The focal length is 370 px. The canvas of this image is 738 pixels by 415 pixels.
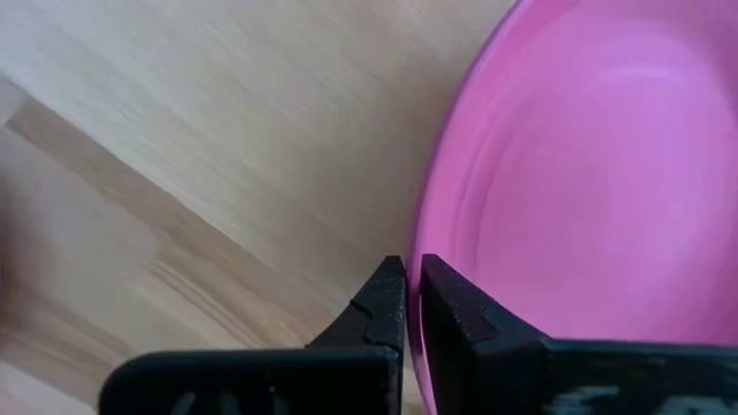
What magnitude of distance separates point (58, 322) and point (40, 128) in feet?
0.43

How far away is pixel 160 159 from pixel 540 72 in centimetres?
12.1

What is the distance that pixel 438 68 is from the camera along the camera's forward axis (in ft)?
0.43

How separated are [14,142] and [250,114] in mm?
219

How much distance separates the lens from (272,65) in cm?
12.0

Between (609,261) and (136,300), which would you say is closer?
(609,261)

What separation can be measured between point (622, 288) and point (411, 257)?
3.81 inches

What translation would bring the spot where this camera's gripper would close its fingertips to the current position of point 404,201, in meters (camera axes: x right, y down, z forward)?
(0.000, -0.021, 0.026)

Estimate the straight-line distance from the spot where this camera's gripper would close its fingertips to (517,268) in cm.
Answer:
4.4

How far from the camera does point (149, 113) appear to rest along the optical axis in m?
0.12

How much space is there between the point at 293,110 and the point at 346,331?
0.08 m

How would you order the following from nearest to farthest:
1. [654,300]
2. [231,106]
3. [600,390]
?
[600,390] < [231,106] < [654,300]

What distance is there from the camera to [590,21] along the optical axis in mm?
111

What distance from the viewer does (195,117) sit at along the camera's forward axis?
11.8cm

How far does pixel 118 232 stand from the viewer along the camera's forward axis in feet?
0.83

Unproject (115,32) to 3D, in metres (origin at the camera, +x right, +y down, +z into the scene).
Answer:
(-0.078, -0.052, 0.110)

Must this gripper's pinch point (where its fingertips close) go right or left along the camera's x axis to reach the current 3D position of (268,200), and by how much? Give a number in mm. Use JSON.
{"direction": "left", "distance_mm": 47}

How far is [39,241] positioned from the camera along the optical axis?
0.24 meters

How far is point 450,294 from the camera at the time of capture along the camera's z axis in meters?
0.08

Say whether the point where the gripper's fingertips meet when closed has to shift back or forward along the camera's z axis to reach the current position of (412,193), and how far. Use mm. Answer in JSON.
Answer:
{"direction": "forward", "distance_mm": 27}

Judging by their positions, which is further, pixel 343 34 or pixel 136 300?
pixel 136 300

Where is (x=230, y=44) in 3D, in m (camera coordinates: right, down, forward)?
(-0.046, -0.052, 0.117)

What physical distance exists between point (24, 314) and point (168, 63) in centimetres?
25.0

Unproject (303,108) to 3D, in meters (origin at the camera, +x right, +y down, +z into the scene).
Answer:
(-0.024, -0.033, 0.124)

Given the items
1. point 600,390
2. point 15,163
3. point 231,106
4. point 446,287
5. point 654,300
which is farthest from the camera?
point 15,163

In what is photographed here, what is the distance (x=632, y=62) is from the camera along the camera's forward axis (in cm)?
11.9

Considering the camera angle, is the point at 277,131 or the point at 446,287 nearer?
the point at 446,287
